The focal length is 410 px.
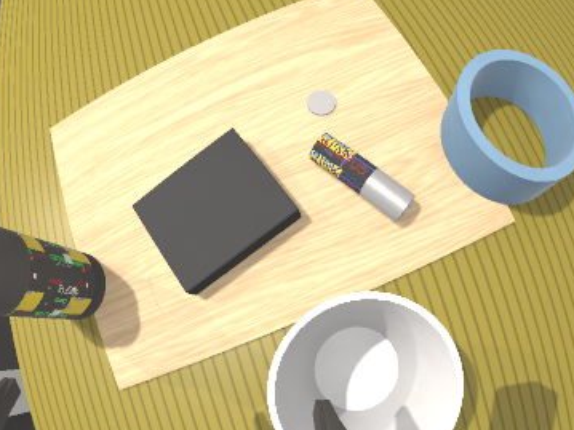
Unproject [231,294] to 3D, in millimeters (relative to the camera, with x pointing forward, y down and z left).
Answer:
(259, 52, 36)

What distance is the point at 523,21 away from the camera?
292mm

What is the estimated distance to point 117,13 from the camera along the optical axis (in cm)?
34.6

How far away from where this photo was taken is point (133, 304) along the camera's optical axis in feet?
0.870

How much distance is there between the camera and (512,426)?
0.216 meters

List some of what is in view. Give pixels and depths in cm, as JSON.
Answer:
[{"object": "battery", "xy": [362, 176], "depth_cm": 24.8}, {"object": "box", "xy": [215, 211], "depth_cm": 25.3}, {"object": "bottle", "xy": [10, 274], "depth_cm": 17.6}, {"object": "coin", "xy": [320, 103], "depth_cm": 28.5}, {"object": "cup", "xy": [368, 381], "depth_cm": 23.3}]

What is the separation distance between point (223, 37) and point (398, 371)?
28.3 cm

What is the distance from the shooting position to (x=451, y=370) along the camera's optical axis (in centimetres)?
15.6

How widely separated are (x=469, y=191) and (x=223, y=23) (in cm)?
23.7

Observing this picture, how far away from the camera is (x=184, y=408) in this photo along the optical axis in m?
0.245

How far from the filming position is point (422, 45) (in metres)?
0.294

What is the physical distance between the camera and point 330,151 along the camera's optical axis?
25.4 cm

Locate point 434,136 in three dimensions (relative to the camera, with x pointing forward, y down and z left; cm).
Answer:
(27.1, -5.6, -10.3)
